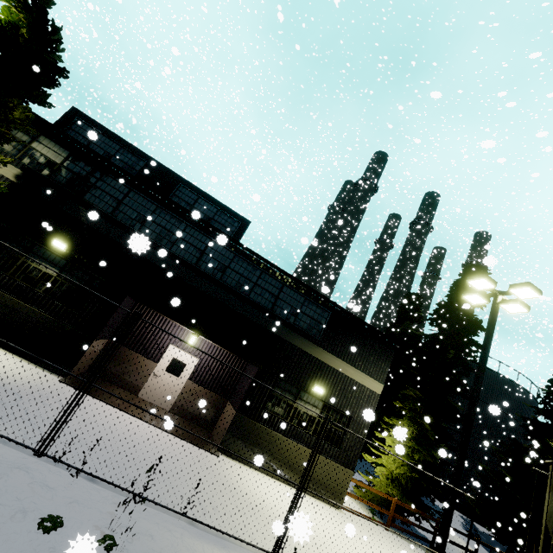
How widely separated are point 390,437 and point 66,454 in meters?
15.9

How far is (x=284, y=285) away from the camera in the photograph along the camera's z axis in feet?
42.7

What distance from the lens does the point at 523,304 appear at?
10367mm

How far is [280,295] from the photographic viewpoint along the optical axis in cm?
1284

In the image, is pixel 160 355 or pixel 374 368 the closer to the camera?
pixel 160 355

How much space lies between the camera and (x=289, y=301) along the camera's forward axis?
12.9 metres

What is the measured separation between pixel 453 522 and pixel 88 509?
24368 mm

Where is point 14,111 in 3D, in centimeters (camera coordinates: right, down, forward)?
(-700, -442, 738)

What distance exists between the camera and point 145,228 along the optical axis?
1159 cm

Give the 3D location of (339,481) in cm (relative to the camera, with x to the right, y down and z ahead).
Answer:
(269, 880, 1186)

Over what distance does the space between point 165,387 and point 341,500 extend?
8993mm

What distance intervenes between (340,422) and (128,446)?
8.83 m

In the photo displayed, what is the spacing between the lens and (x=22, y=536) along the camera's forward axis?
364 cm

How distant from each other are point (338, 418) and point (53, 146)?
16.7 meters

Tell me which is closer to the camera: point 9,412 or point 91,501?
point 91,501

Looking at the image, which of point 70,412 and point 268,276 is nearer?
point 70,412

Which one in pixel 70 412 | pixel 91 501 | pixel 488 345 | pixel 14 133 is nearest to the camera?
pixel 91 501

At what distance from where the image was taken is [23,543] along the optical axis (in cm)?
357

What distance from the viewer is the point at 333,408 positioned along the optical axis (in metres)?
12.6

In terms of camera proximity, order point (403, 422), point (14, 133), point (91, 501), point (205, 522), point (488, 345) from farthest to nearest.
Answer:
1. point (403, 422)
2. point (14, 133)
3. point (488, 345)
4. point (205, 522)
5. point (91, 501)

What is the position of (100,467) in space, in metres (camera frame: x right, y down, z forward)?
(-3.76, 4.09, 5.91)

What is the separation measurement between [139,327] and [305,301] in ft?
25.1

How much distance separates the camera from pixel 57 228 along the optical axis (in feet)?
34.4
